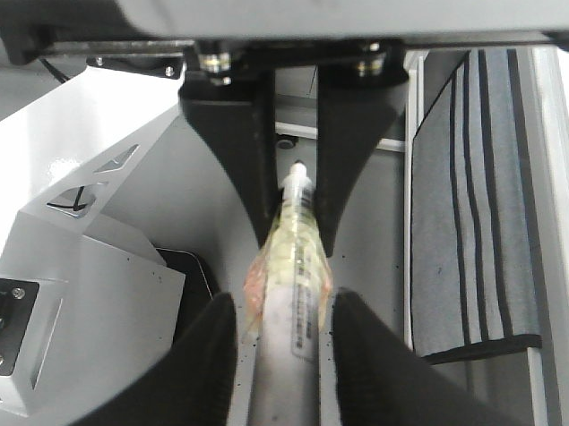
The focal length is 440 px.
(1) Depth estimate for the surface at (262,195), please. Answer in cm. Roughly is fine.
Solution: The surface at (262,195) has a depth from the camera of 14cm.
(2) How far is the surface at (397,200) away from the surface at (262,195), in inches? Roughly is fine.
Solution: The actual distance between the surface at (397,200) and the surface at (262,195) is close to 44in.
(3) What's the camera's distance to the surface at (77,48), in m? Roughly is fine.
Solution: The camera is separated from the surface at (77,48) by 0.10m.
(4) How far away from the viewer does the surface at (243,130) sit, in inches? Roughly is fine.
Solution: The depth of the surface at (243,130) is 5in.
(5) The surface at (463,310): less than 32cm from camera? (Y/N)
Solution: N
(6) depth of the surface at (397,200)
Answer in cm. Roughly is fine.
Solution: In camera coordinates, the surface at (397,200) has a depth of 120cm.
